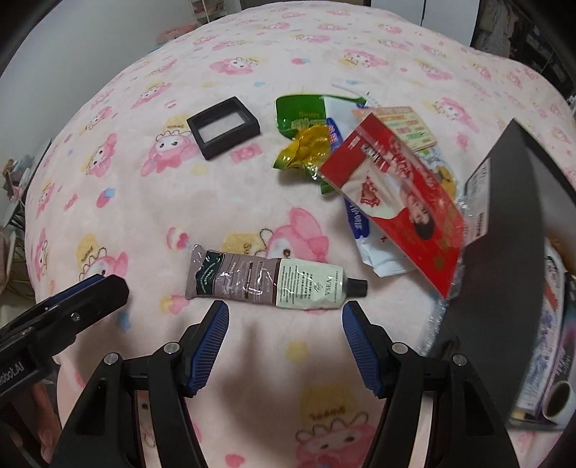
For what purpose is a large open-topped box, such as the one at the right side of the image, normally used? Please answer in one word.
Storage
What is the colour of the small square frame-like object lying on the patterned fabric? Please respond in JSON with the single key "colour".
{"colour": "black"}
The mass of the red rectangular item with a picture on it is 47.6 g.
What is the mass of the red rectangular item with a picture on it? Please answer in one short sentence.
The mass of the red rectangular item is 47.6 g.
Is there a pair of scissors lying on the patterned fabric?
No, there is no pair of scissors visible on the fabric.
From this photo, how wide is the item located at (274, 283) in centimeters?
3.7 centimetres
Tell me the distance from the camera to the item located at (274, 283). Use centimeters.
16.3 centimetres
